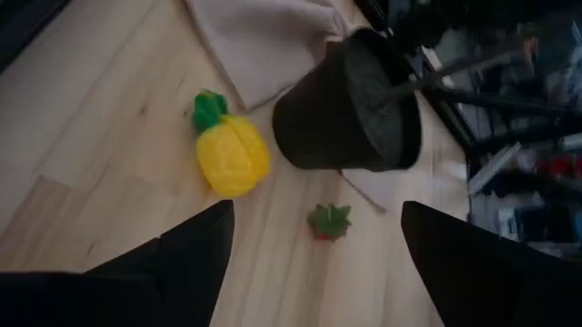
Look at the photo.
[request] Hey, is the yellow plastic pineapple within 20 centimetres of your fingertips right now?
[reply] Yep
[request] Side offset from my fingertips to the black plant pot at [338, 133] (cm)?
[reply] Roughly 2.4 centimetres right.
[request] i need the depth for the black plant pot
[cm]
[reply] I'd say 22.1 centimetres.
